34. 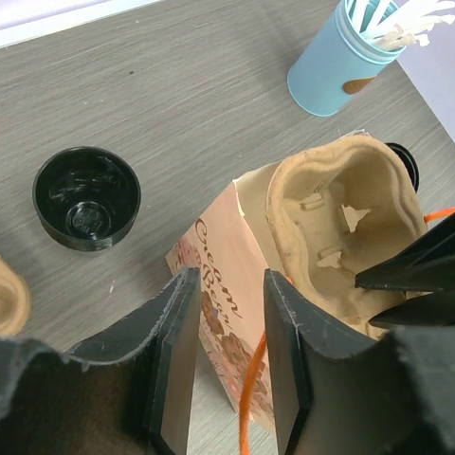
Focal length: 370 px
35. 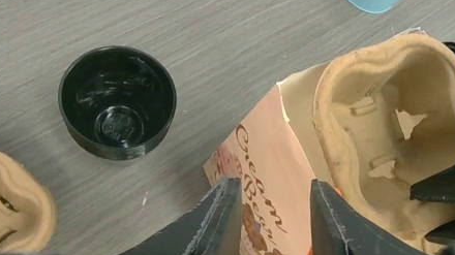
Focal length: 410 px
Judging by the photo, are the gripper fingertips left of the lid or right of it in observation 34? right
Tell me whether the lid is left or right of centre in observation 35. left
